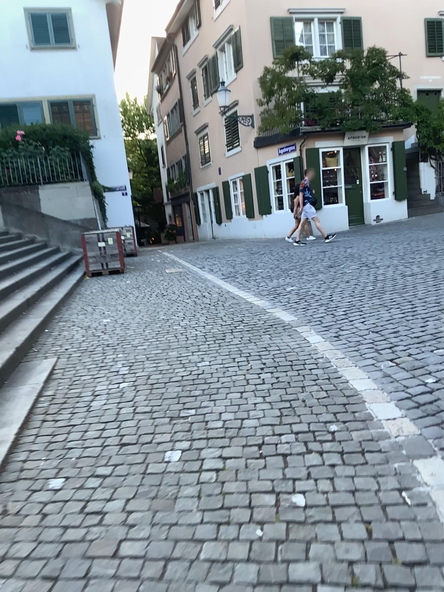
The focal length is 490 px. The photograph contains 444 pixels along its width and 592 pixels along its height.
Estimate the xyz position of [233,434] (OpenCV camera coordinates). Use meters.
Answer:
(0.07, 0.82, 2.76)

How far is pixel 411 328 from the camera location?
14.3 ft

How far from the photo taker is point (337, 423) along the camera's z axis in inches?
110

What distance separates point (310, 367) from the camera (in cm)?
375

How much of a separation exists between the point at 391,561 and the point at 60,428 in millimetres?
2052

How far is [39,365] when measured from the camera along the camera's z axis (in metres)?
4.28

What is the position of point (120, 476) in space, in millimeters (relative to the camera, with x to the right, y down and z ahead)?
(-498, 923, 2418)

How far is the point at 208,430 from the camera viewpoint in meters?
2.84

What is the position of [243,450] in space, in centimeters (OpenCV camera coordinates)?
(11, 85, 257)

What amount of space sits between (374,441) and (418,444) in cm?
21

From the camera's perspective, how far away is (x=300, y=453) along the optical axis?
2.50 metres

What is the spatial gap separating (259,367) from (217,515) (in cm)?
185

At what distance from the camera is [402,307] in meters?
4.98

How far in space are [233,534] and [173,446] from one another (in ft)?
2.67

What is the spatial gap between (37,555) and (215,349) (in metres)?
2.64

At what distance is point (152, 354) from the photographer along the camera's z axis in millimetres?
4426

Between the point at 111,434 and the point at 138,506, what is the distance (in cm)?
78

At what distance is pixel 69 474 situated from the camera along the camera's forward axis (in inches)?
97.5
